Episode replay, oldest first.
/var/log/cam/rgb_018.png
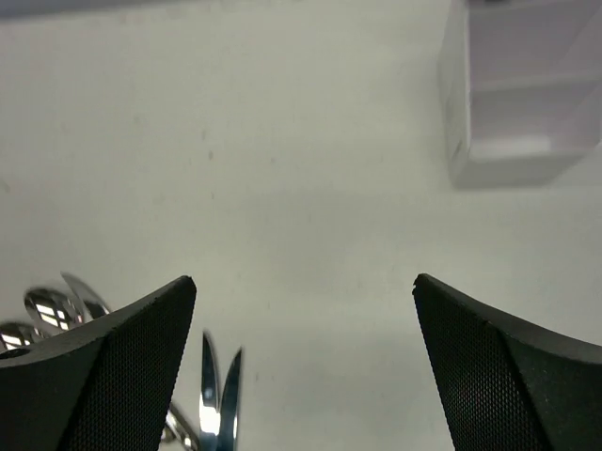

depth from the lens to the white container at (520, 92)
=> About 271 millimetres.
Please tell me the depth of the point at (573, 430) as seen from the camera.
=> About 64 millimetres.
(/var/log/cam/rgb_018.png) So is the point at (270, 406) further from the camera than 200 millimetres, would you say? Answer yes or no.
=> Yes.
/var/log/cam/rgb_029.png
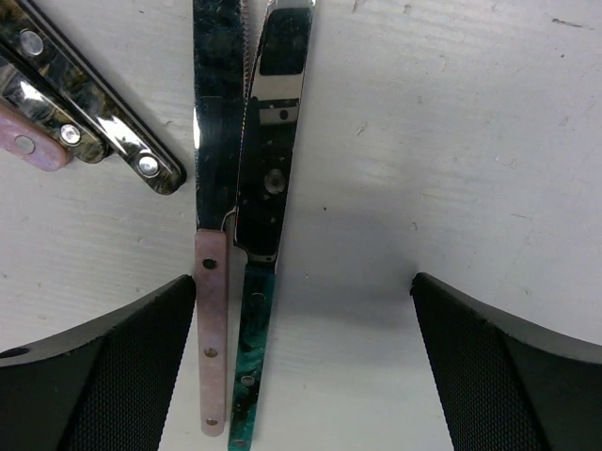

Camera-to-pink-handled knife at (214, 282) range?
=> About 144 millimetres.
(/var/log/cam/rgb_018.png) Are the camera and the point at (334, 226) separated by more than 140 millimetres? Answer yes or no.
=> Yes.
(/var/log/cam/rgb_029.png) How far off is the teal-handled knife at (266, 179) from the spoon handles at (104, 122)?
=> About 54 millimetres.
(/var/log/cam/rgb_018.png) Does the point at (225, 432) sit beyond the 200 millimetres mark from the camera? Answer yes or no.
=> Yes.
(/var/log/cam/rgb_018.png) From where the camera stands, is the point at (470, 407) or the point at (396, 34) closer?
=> The point at (470, 407).
